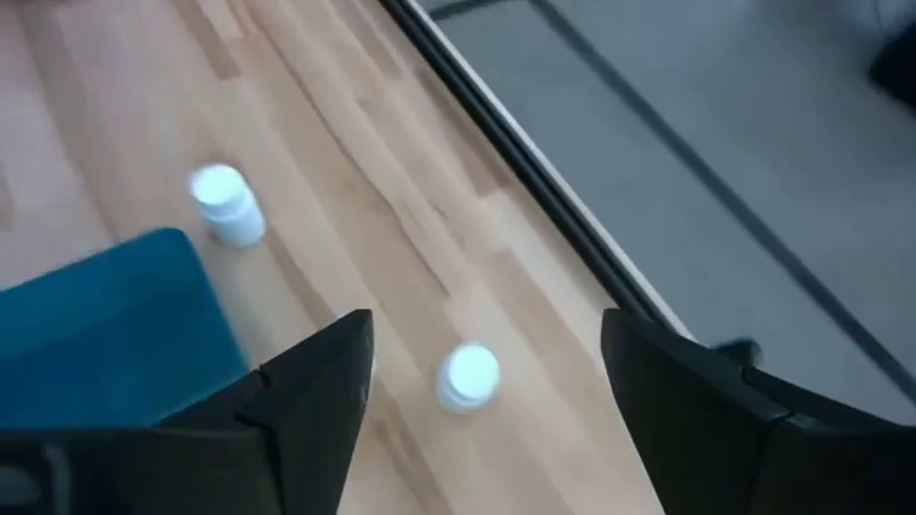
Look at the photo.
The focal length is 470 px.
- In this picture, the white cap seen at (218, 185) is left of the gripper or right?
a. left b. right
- a. left
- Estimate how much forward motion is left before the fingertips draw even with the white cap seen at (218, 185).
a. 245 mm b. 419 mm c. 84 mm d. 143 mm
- a. 245 mm
